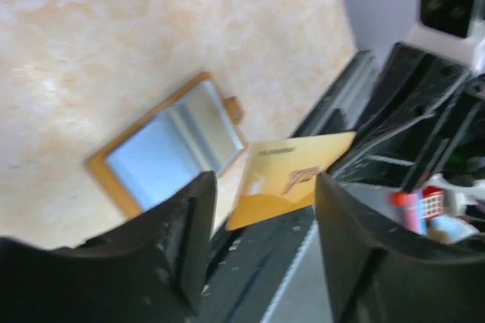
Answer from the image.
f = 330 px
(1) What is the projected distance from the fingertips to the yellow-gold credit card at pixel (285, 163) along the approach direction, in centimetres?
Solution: It's 2.3 centimetres.
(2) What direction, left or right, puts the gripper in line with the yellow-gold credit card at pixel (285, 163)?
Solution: Right, that's it.
